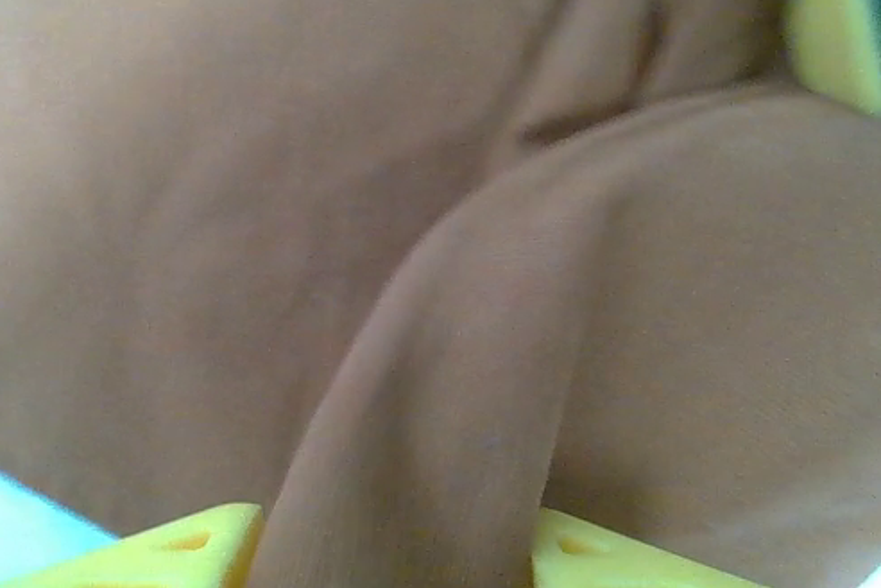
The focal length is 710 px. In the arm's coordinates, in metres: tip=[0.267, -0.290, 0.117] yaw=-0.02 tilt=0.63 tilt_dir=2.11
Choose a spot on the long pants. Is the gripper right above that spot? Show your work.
Long pants: at (427, 441)
Where the gripper would land: (384, 543)
Error right in the picture ≈ 0.008 m
Error up in the picture ≈ 0.015 m
Picture right, in the arm's axes = (cos(yaw), sin(yaw)) = (cos(-0.02), sin(-0.02)) = (1.000, -0.020)
Picture up, in the arm's axes = (-sin(yaw), cos(yaw)) = (0.020, 1.000)
Move = error right × picture right + error up × picture up = 0.008 × (1.000, -0.020) + 0.015 × (0.020, 1.000) = (0.008, 0.015) m
Goal = tip + move = (0.267, -0.290) + (0.008, 0.015) = (0.275, -0.275) m
Length of the move = √(0.008² + 0.015²) = 0.017 m
Lined up (within 0.02 m)? 0.017 < 0.02, so yes
